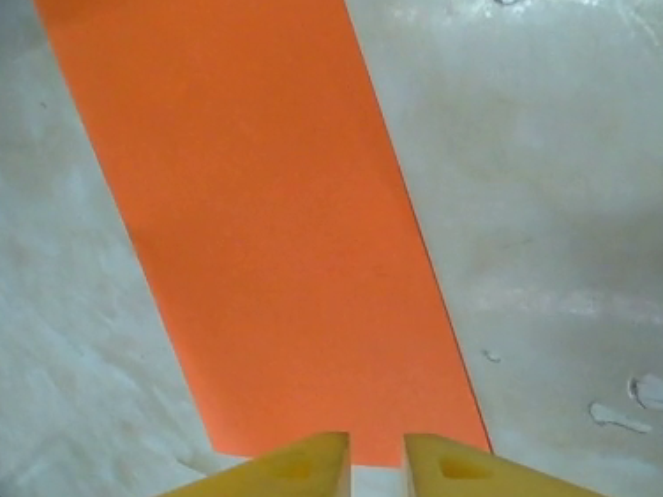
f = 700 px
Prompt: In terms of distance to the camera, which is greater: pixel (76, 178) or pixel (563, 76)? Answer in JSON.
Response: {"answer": "pixel (76, 178)"}

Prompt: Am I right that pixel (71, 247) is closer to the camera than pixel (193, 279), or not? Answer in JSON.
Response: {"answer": false}

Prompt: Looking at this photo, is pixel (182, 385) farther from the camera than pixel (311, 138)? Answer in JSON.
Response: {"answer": true}

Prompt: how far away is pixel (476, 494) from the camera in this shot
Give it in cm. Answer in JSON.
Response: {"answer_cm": 7}

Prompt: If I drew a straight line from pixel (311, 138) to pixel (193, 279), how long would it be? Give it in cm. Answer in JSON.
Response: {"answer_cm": 7}

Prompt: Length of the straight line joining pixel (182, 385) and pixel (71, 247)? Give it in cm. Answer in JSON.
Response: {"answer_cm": 6}

